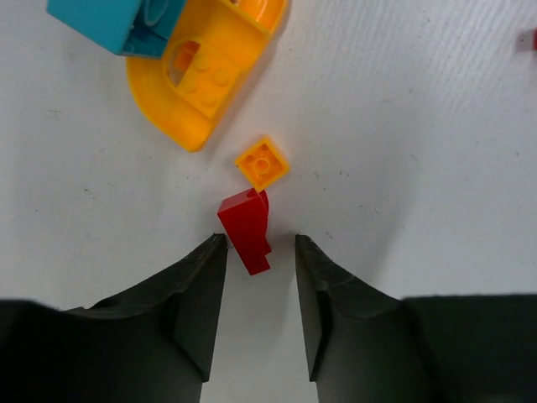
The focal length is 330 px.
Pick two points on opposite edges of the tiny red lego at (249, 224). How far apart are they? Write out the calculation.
Real size ≈ 3.6 cm
Edges: (237, 194), (268, 268)
Apparent size = √((268 − 237)² + (268 − 194)²) = 80 px
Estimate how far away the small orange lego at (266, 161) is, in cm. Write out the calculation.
Real size ≈ 1.7 cm
Edges: (246, 177), (280, 151)
Apparent size = √((280 − 246)² + (177 − 151)²) = 43 px
Depth = focal length × real size / apparent size = 330 × 1.7 / 43 = 13.0 cm
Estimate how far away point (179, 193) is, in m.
0.14
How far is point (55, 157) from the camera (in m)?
0.14
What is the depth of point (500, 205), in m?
0.14
